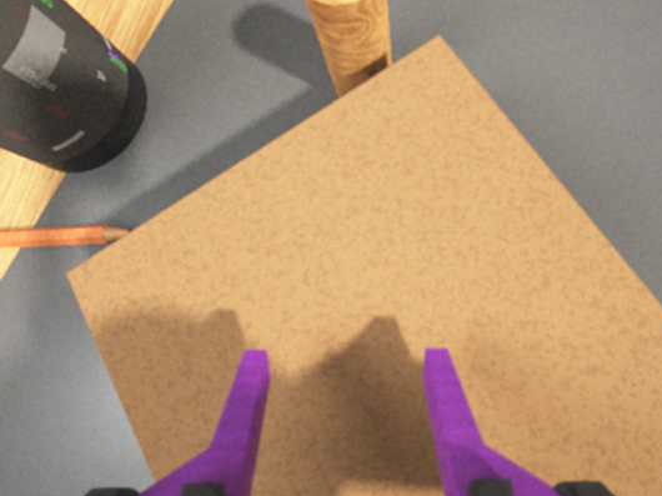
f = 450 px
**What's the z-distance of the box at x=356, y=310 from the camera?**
0.121m.

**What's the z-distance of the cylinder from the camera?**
0.131m.

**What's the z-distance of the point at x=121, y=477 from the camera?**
0.173m.

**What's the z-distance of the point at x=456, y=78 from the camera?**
0.133m.

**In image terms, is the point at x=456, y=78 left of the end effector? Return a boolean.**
False

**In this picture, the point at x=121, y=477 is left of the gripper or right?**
Left.

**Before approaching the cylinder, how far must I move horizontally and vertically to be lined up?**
0.001m right, then 0.068m up.

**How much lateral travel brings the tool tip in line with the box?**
0.003m right.

